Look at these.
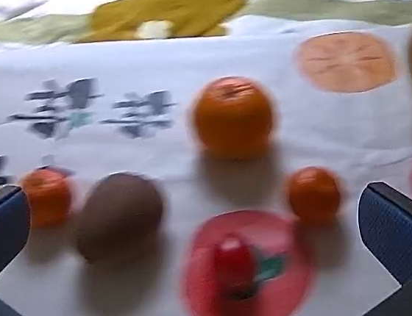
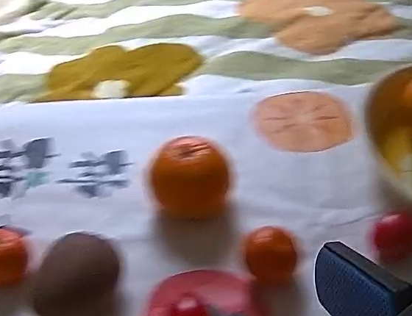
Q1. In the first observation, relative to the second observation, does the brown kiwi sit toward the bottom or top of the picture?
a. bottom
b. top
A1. b.

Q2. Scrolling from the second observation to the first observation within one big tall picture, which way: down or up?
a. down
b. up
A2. a.

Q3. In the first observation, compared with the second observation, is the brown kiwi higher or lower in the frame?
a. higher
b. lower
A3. a.

